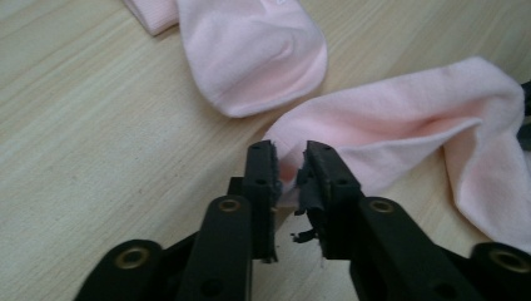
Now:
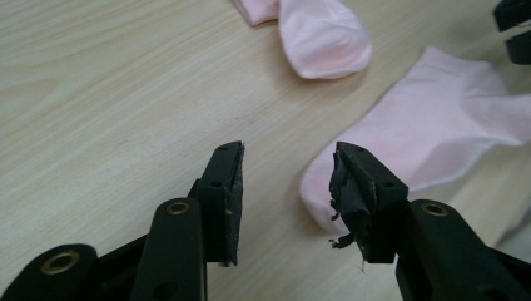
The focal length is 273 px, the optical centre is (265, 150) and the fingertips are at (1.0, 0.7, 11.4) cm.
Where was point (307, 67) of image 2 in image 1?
[234, 100]
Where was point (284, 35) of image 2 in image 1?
[193, 57]
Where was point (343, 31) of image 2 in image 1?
[283, 37]
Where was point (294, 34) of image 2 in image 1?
[209, 52]
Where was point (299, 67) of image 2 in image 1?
[222, 103]
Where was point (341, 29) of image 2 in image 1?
[279, 33]
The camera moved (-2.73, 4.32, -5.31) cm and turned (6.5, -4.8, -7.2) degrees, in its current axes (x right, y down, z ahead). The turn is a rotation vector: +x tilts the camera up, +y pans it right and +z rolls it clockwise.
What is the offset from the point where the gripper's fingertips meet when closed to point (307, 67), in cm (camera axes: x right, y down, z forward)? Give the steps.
In image 1: (234, 100)
Lens distortion: small
Corrected for the turn = (234, 100) rotated by (-6.5, 4.8, 7.2) degrees = (262, 130)
Parallax in y = 130 - 67 = 63 px
Pixels from centre = 130 - 150 = -20 px
Depth = (focal length × move down - pixels from centre × move ahead) / parallax = (273 × 4.32 - (-20) × (-5.31)) / 63 = (1179.36 - 106.2) / 63 = 1073.16 / 63 = 17.0 cm
Right of the camera = (x - centre x) × depth / focal length = (307 - 265) × 17.0 / 273 = 2.6 cm
Down from the camera = (y - centre y) × depth / focal length = (67 - 150) × 17.0 / 273 = -5.2 cm
From the fingertips = (right, down, depth) - fingertips = (2.6, -5.2, 17.0) - (1.0, 0.7, 11.4) = (1.6, -5.9, 5.6) cm
Would the fingertips close on that exact spot? no
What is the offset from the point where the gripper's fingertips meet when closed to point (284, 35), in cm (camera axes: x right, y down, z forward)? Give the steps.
In image 1: (193, 57)
Lens distortion: small
Corrected for the turn = (193, 57) rotated by (-6.5, 4.8, 7.2) degrees = (229, 85)
Parallax in x = 229 - 284 = -55 px
Pixels from centre = 229 - 265 = -36 px
Depth = (focal length × move right - pixels from centre × move ahead) / parallax = (273 × (-2.73) - (-36) × (-5.31)) / (-55) = (-745.29 - 191.16) / (-55) = -936.45 / (-55) = 17.0 cm
Right of the camera = (x - centre x) × depth / focal length = (284 - 265) × 17.0 / 273 = 1.2 cm
Down from the camera = (y - centre y) × depth / focal length = (35 - 150) × 17.0 / 273 = -7.2 cm
From the fingertips = (right, down, depth) - fingertips = (1.2, -7.2, 17.0) - (1.0, 0.7, 11.4) = (0.2, -7.9, 5.6) cm
Would the fingertips close on that exact spot? no
